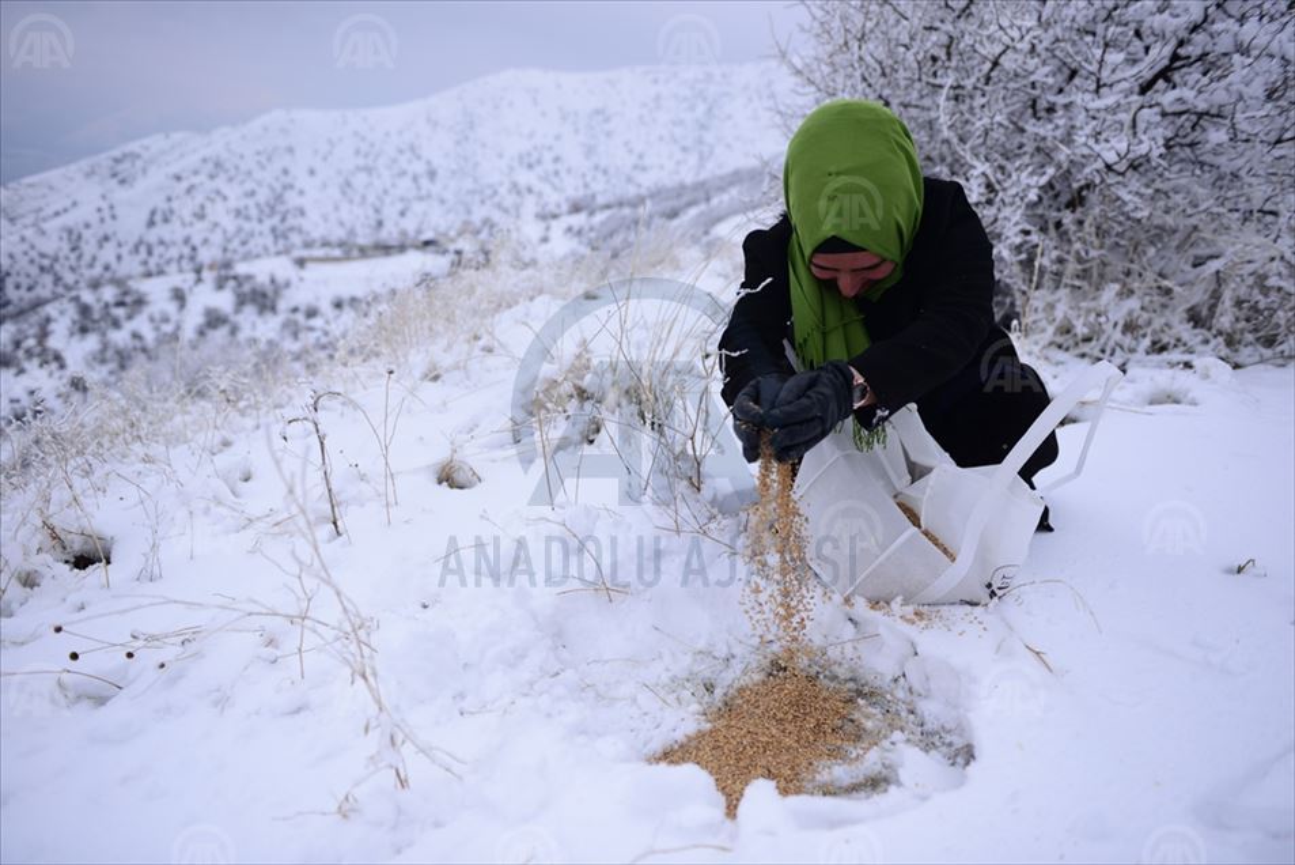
Operator: Measure how much further back the woman crouching in snow seen at (874, 303) is relative to the black glove seen at (809, 408). A rough figure will do.
Robot: 1 ft
Operator: Depth reading at the black winter coat seen at (896, 321)? A rough figure will do.
Robot: 4 ft
Operator: Measure how far the black winter coat seen at (896, 321) and the white plastic bag seen at (939, 505) are from each other. A rough figure will do.
Robot: 1 ft
Operator: Camera distance of the coat sleeve seen at (939, 314)? A rough figure will do.
Robot: 4 ft
